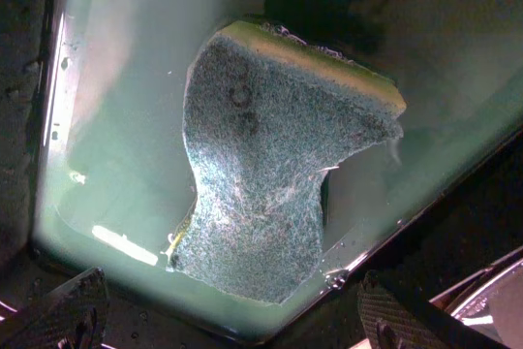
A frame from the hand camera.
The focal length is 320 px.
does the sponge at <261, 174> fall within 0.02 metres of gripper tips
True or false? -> False.
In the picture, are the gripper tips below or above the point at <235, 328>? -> Above.
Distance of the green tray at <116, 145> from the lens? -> 0.150 metres.
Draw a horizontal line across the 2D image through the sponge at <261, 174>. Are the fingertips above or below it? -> Below.
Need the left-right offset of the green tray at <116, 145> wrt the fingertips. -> Left 0.055 metres.
